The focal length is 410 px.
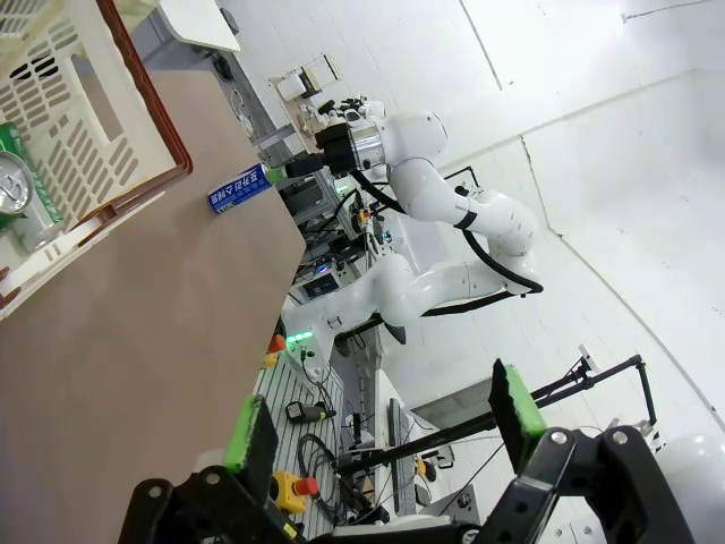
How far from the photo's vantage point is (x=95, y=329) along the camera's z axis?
0.397 metres

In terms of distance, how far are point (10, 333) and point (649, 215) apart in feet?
15.827

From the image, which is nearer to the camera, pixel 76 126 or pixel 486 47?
pixel 76 126

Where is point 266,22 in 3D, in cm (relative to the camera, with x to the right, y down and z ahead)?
(-102.4, -274.2, 373.9)

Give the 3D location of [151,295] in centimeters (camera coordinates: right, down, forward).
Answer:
(-28.8, 2.3, 51.2)

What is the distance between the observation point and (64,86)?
0.972ft

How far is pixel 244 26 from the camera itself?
3775mm

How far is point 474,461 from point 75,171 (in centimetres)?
261.7

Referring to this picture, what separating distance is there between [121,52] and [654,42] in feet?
16.907

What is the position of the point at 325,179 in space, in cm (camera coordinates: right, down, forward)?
(-23.3, -62.7, 255.8)

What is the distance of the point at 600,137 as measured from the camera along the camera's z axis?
12.997 ft

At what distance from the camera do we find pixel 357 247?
3.067 m

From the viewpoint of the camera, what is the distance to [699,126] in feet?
11.722

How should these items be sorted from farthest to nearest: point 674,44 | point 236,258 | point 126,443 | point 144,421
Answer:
1. point 674,44
2. point 236,258
3. point 144,421
4. point 126,443

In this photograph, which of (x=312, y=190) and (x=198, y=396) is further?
(x=312, y=190)

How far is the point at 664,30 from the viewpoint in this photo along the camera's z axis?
3086 mm

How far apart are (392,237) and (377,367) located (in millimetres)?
1489

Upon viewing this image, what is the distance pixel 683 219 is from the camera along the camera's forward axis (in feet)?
10.680

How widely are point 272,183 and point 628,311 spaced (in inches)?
129.03

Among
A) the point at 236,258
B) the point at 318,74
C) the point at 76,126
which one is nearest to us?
the point at 76,126

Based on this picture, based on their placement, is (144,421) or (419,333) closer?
(144,421)

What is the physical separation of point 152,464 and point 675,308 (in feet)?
11.632

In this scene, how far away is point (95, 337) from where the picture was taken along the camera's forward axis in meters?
0.392
